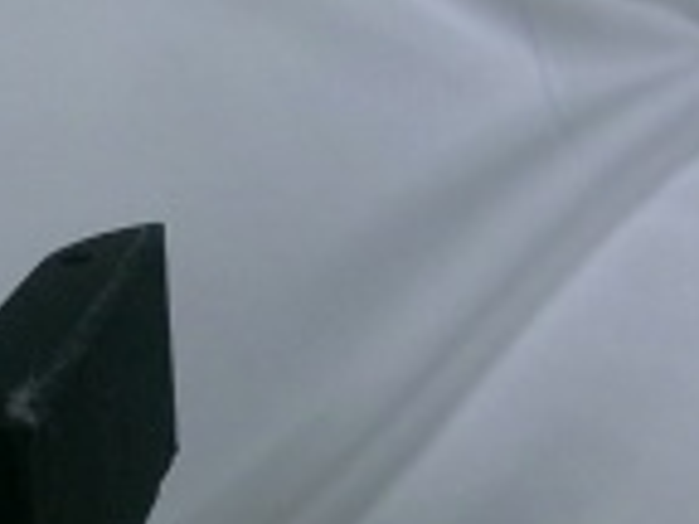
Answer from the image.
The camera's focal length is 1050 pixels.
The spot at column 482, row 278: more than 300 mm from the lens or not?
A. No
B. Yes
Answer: A
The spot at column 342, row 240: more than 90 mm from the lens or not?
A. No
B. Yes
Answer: B
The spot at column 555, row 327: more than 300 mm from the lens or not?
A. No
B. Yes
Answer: A
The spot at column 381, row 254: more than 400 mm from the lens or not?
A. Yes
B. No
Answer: B
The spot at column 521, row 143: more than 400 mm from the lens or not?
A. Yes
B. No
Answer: B
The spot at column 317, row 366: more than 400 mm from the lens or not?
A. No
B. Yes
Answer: A
